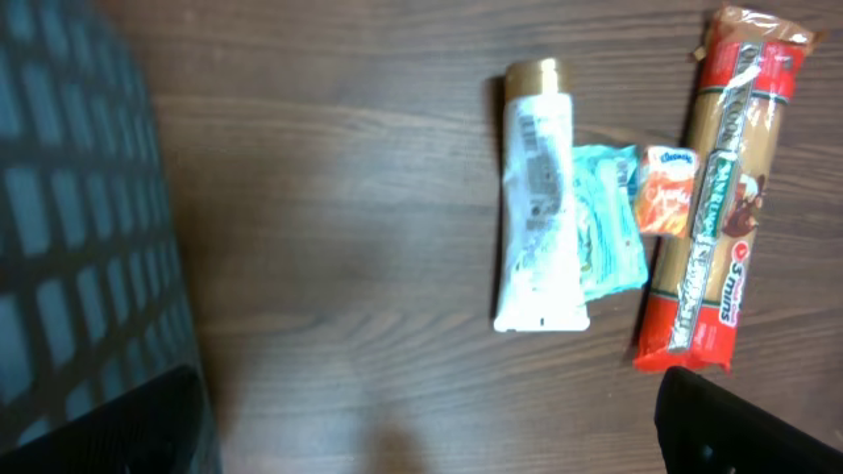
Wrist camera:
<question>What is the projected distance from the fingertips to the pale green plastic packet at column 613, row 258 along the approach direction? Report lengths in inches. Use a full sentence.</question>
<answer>Measured along the approach axis, the fingertips are short of the pale green plastic packet at column 613, row 258 by 9.2 inches.</answer>
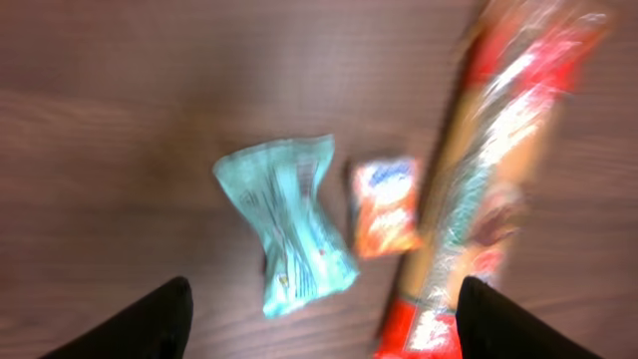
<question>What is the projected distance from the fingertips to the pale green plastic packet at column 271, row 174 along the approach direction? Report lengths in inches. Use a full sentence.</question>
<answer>Measured along the approach axis, the fingertips are short of the pale green plastic packet at column 271, row 174 by 5.6 inches.</answer>
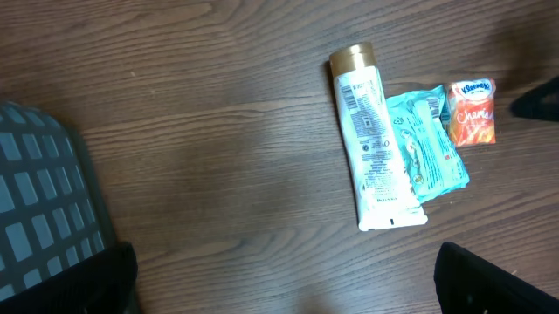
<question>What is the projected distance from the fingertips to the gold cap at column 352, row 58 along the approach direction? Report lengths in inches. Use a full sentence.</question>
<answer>Measured along the approach axis, the fingertips are short of the gold cap at column 352, row 58 by 9.5 inches.</answer>
